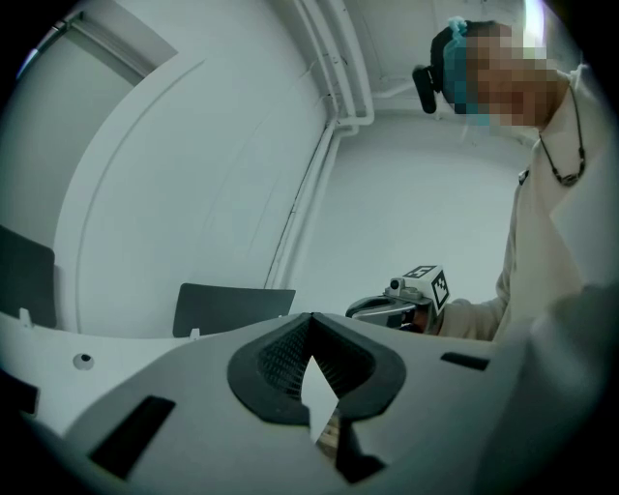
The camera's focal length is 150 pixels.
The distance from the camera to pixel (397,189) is 110.2 cm.
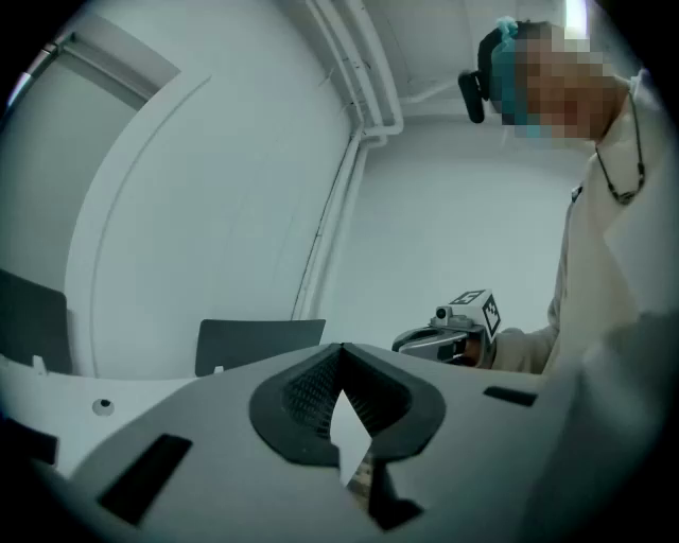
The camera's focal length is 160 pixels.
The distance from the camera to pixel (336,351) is 9.9 cm.
